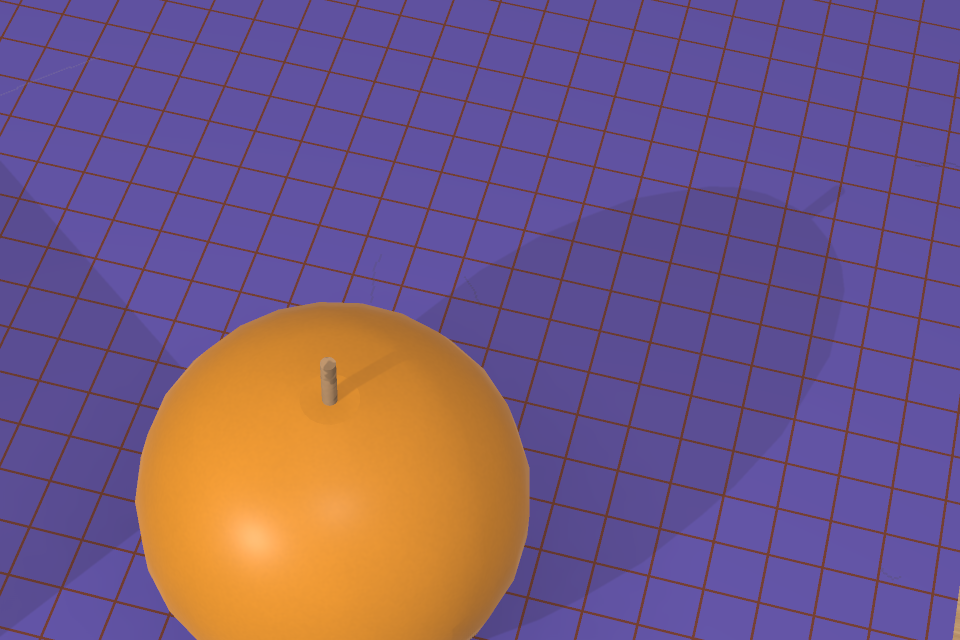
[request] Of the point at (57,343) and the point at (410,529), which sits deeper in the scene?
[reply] the point at (57,343)
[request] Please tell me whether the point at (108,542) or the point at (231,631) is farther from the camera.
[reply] the point at (108,542)
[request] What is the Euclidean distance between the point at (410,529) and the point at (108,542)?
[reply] 8.3cm
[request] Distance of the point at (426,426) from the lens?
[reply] 32.3cm
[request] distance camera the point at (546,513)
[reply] 38.3cm
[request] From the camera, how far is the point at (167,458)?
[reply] 32.8cm
